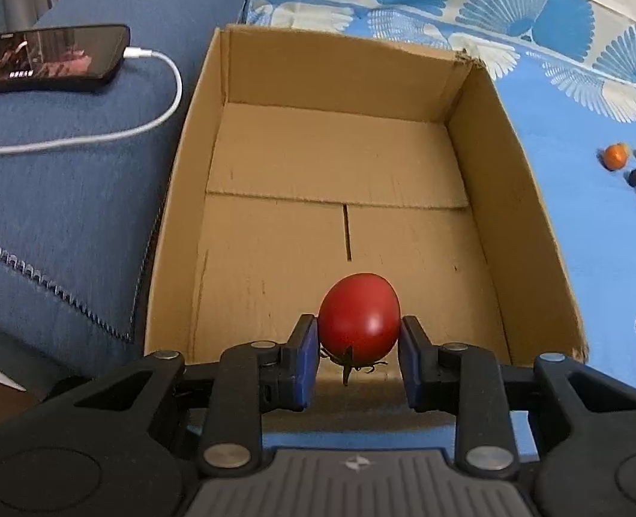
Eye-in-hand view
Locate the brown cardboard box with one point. (355, 201)
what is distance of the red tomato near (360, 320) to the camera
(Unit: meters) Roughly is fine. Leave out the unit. 0.14
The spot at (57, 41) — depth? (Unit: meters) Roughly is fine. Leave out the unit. 0.30
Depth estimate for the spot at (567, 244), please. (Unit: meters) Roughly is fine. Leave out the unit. 0.47
